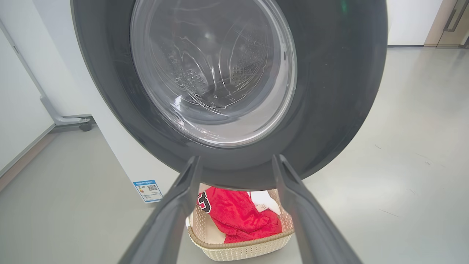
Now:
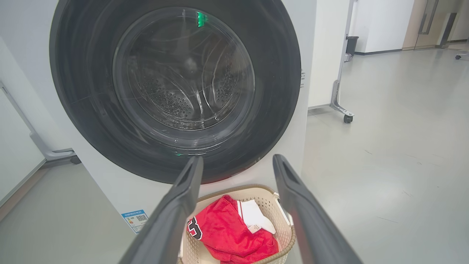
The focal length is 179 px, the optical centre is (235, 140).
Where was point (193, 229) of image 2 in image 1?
[203, 203]
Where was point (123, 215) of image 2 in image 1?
[134, 184]
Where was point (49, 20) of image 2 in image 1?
out of view
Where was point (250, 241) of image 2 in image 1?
[255, 219]
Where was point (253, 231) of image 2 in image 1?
[259, 210]
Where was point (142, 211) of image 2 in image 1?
[153, 181]
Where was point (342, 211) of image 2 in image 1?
[344, 201]
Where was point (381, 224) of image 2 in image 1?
[380, 217]
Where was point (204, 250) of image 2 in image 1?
[211, 223]
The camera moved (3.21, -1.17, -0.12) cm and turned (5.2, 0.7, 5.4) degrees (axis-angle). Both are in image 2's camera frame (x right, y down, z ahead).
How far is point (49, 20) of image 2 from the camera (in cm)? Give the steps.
Same point in image 1: out of view, so can't triangulate
Depth: about 27.2 cm
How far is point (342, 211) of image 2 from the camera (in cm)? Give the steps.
Same point in image 1: (344, 201)
Lens distortion: small
Corrected for the turn = (344, 201) rotated by (-5.2, -0.7, -5.4) degrees = (351, 208)
Parallax in x = 351 - 342 = 9 px, too small to triangulate
Depth: about 66.5 cm
